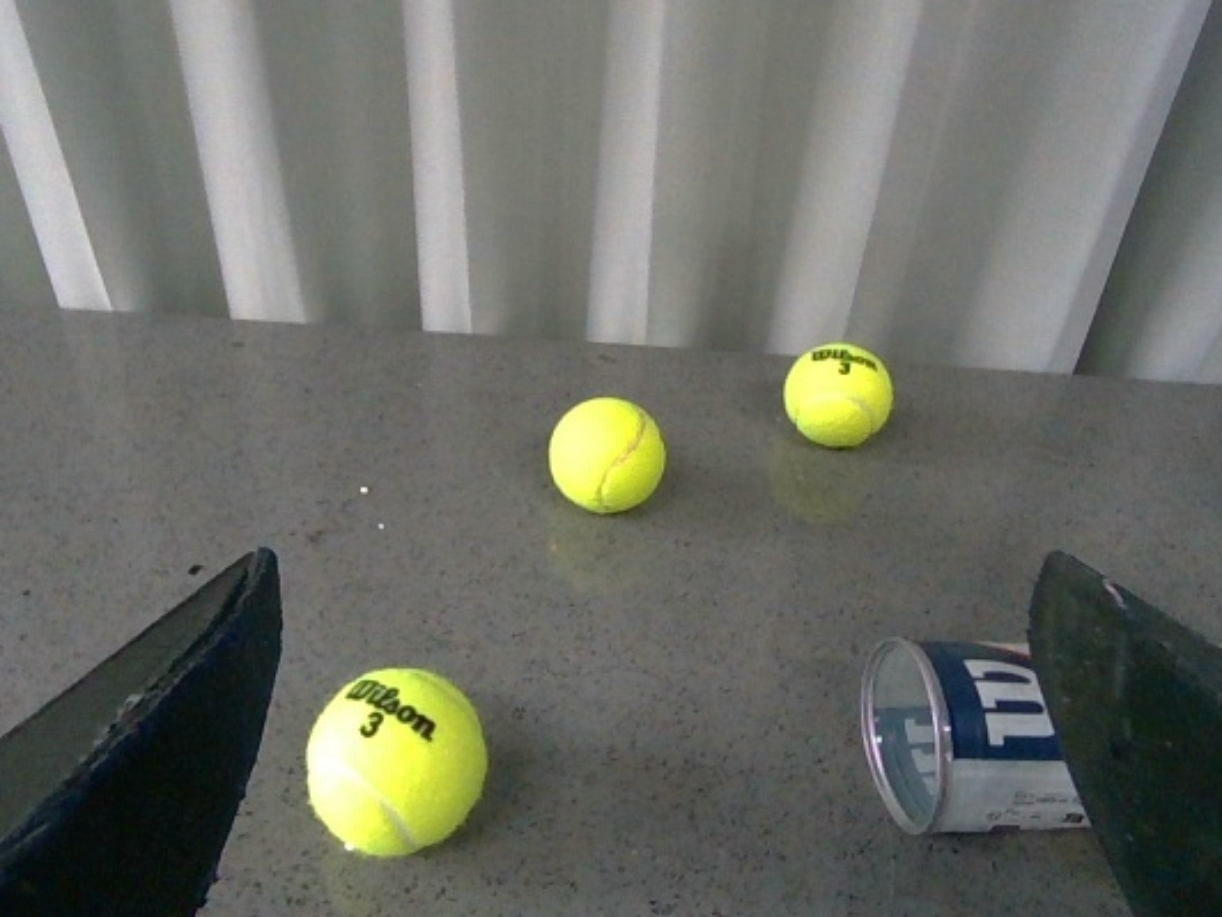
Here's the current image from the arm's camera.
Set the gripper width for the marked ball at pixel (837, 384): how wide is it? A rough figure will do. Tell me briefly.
Something like 7 cm.
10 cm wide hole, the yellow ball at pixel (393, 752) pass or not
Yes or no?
yes
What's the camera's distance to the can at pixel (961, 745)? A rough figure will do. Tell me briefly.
Roughly 32 cm from the viewpoint.
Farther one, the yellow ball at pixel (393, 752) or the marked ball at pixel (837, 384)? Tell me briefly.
The more distant is the marked ball.
